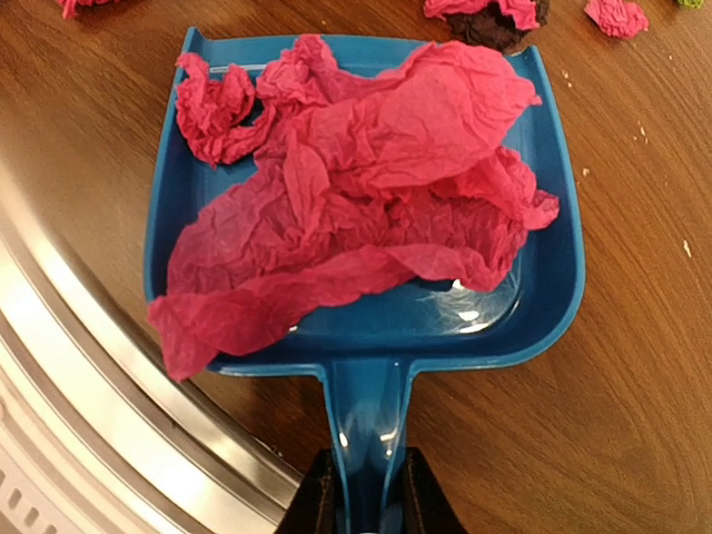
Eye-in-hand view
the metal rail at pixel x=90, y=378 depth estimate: 104 mm
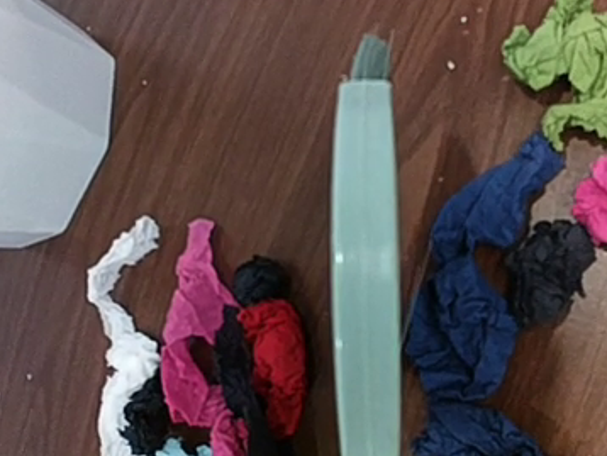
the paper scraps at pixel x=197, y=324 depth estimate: 248 mm
